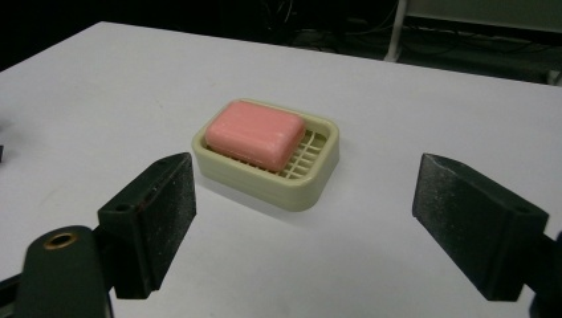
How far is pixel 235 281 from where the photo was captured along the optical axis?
0.676ft

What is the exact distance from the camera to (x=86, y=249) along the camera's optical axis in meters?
0.058

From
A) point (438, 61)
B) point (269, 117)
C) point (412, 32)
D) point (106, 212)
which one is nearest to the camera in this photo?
point (106, 212)

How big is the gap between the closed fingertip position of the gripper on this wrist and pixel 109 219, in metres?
0.068

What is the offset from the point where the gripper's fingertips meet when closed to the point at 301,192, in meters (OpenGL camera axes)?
(0.007, -0.020, -0.112)

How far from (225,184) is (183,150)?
0.073 metres

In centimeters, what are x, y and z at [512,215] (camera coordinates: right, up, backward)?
(5.2, -1.3, -6.4)

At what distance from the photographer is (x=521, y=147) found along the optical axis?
26.3cm

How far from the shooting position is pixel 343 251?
0.214 metres

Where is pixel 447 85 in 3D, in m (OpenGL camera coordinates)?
(0.195, 0.086, -0.335)

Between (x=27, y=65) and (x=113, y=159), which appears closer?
(x=113, y=159)

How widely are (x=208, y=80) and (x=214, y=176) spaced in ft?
0.594

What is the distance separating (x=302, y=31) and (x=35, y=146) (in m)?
1.865

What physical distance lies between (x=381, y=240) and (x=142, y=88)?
1.170 ft

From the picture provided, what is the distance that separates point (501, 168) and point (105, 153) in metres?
0.389

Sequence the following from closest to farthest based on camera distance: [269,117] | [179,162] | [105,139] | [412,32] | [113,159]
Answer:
[179,162], [269,117], [113,159], [105,139], [412,32]

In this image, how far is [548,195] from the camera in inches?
9.01

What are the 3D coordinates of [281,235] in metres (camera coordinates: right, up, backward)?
(0.001, -0.060, -0.227)

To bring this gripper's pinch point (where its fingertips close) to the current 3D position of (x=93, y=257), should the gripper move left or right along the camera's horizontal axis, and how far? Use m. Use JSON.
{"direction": "left", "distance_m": 0.045}

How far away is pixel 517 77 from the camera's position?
1428 millimetres

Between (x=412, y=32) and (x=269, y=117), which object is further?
(x=412, y=32)

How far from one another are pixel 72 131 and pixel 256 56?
0.258 metres

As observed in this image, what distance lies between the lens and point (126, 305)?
0.662 feet

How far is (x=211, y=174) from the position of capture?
0.869 ft

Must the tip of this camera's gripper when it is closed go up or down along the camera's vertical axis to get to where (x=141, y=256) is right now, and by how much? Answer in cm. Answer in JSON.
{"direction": "down", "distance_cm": 1.6}

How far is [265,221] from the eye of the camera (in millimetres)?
236

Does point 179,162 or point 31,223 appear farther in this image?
point 31,223
